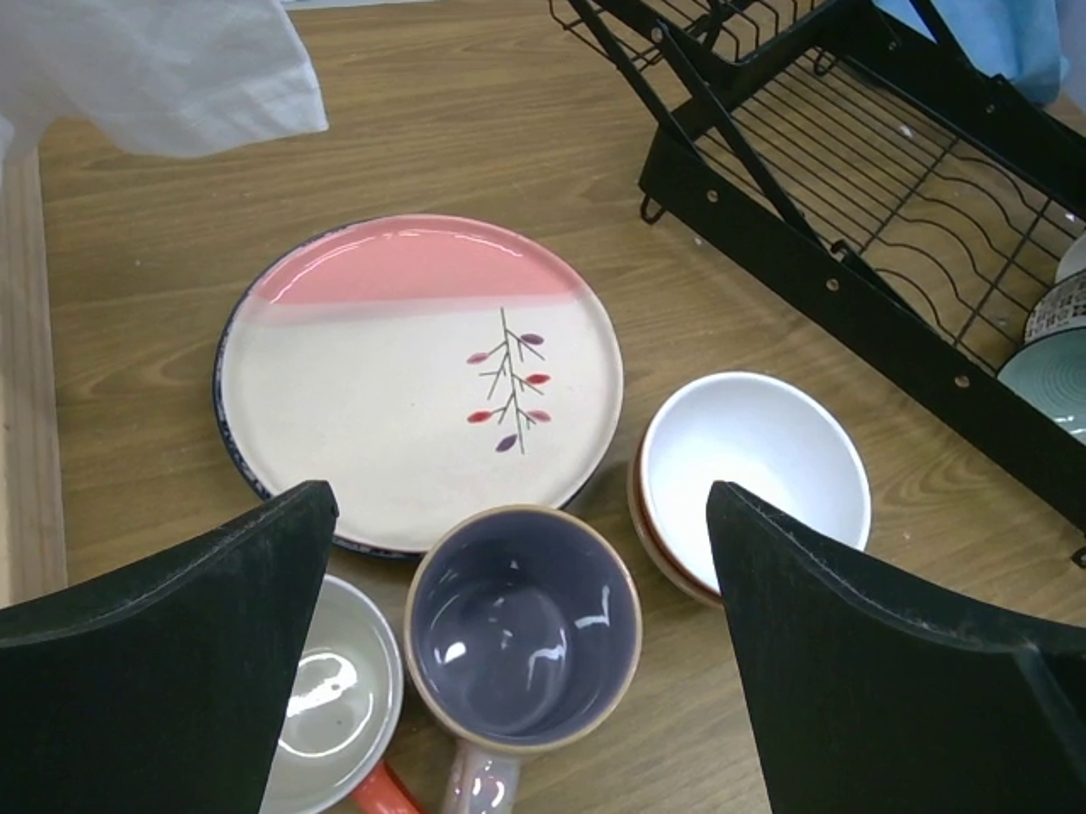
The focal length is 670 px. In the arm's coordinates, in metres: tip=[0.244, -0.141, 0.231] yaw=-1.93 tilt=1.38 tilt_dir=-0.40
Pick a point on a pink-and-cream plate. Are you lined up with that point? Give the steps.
Pink-and-cream plate: pixel (425, 363)
Spot straight below the gripper: (467, 652)
Gap right in the image: about -0.033 m
Gap up in the image: about 0.141 m
Image right, in the arm's axes = (cos(yaw), sin(yaw)) = (cos(-1.93), sin(-1.93)) = (-0.352, -0.936)
Image up, in the arm's axes = (-sin(yaw), cos(yaw)) = (0.936, -0.352)
Move = gap right * image right + gap up * image up = -0.033 * (-0.352, -0.936) + 0.141 * (0.936, -0.352) = (0.144, -0.019) m
Goal = tip + move = (0.244, -0.141) + (0.144, -0.019) = (0.388, -0.160) m
Length of the move = sqrt(0.144^2 + (-0.019)^2) = 0.145 m
Lined up (within 0.02 m)? 0.145 >= 0.02, so no
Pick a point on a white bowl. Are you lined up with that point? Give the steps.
White bowl: pixel (749, 431)
Spot straight below the gripper: (467, 652)
Gap right in the image: about 0.141 m
Gap up in the image: about 0.108 m
Image right, in the arm's axes = (cos(yaw), sin(yaw)) = (cos(-1.93), sin(-1.93)) = (-0.352, -0.936)
Image up, in the arm's axes = (-sin(yaw), cos(yaw)) = (0.936, -0.352)
Move = gap right * image right + gap up * image up = 0.141 * (-0.352, -0.936) + 0.108 * (0.936, -0.352) = (0.051, -0.170) m
Goal = tip + move = (0.244, -0.141) + (0.051, -0.170) = (0.295, -0.311) m
Length of the move = sqrt(0.051^2 + (-0.170)^2) = 0.177 m
Lined up (within 0.02 m)? 0.177 >= 0.02, so no
